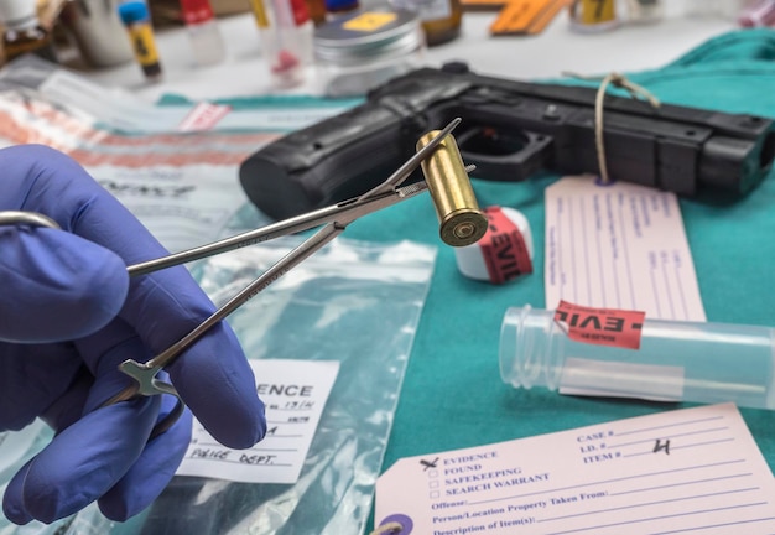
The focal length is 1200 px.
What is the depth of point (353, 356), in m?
0.45
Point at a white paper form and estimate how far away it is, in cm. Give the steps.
Pixel: (619, 249)
Endpoints: (546, 206), (703, 308)
Size in the image = sqrt((703 - 546)^2 + (308 - 206)^2) = 187 px
Real size: about 7.4 cm
Depth = focal length * real size / size in the image = 1200 * 7.4 / 187 = 47.5 cm
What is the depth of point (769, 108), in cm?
53.7
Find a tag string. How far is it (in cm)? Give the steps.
Pixel: (601, 107)
Endpoints: (601, 180), (623, 74)
Size in the image = sqrt((623 - 601)^2 + (180 - 74)^2) = 108 px
Real size: about 4.7 cm
Depth = focal length * real size / size in the image = 1200 * 4.7 / 108 = 52.2 cm
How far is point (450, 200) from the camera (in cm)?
33.0
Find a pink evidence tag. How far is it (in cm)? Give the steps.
Pixel: (601, 325)
Endpoints: (555, 317), (641, 332)
Size in the image = sqrt((641 - 555)^2 + (332 - 317)^2) = 87 px
Real size: about 3.0 cm
Depth = focal length * real size / size in the image = 1200 * 3.0 / 87 = 41.4 cm
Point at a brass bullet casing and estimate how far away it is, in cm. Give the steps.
Pixel: (452, 193)
Endpoints: (433, 130), (468, 244)
Size in the image = sqrt((468 - 433)^2 + (244 - 130)^2) = 119 px
Real size: about 3.3 cm
Depth = focal length * real size / size in the image = 1200 * 3.3 / 119 = 33.3 cm
